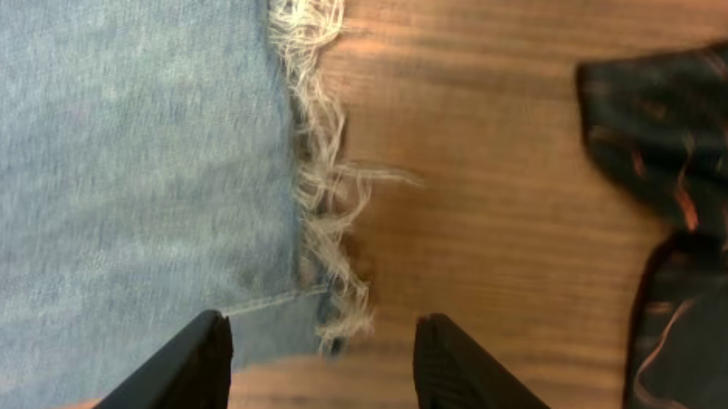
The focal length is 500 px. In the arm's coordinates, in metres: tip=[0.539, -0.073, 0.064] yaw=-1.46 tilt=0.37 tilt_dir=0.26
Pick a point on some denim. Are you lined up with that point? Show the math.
Denim: at (65, 209)
Where the gripper would land: (333, 250)
Offset right in the image ≈ -0.089 m
Offset up in the image ≈ 0.011 m
Image right, in the arm's axes = (cos(yaw), sin(yaw)) = (cos(-1.46), sin(-1.46)) = (0.111, -0.994)
Image up, in the arm's axes = (-sin(yaw), cos(yaw)) = (0.994, 0.111)
Move = offset right * image right + offset up * image up = -0.089 * (0.111, -0.994) + 0.011 * (0.994, 0.111) = (0.001, 0.090) m
Goal = tip + move = (0.539, -0.073) + (0.001, 0.090) = (0.540, 0.017) m
Length of the move = sqrt(0.001^2 + 0.090^2) = 0.090 m
Lined up (within 0.02 m)? 0.090 >= 0.02, so no
